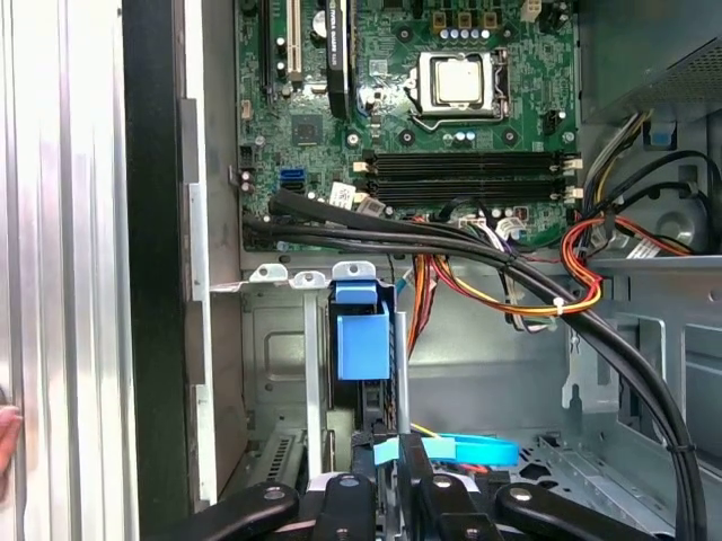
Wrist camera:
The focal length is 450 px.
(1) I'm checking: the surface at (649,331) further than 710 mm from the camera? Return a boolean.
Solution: False
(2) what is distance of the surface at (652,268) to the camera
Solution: Roughly 247 mm.
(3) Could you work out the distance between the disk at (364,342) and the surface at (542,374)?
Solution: Roughly 218 mm.
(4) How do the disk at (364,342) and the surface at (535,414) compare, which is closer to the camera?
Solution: The disk at (364,342).
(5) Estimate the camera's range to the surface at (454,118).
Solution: Roughly 318 mm.
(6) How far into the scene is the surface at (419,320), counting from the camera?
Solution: Roughly 270 mm.
